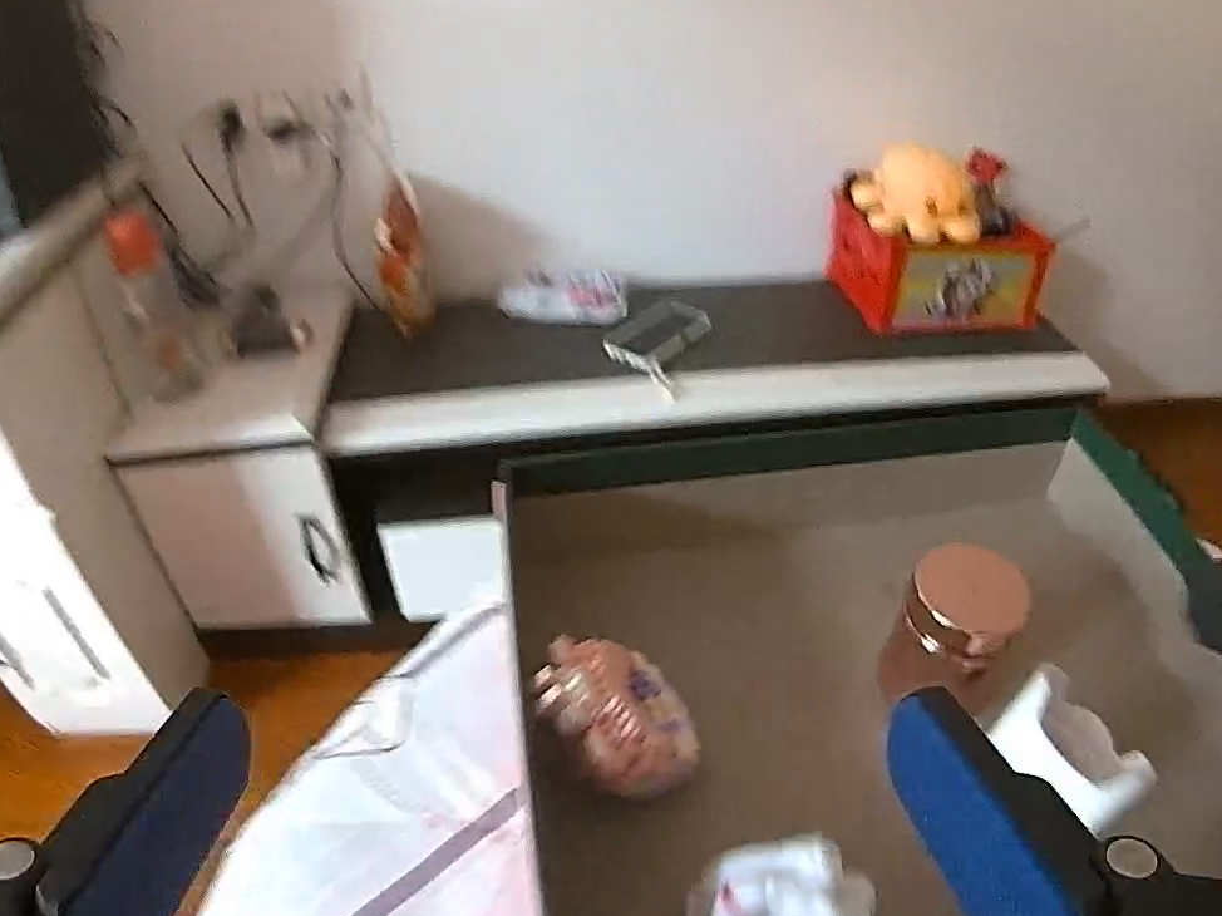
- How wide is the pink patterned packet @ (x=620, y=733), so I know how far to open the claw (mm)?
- 60 millimetres
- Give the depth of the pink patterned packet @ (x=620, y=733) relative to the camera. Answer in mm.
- 216 millimetres
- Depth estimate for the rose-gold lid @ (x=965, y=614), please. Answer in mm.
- 227 millimetres
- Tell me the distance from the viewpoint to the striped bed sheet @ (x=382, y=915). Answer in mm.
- 210 millimetres
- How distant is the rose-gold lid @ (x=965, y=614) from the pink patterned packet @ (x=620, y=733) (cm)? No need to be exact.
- 12 centimetres
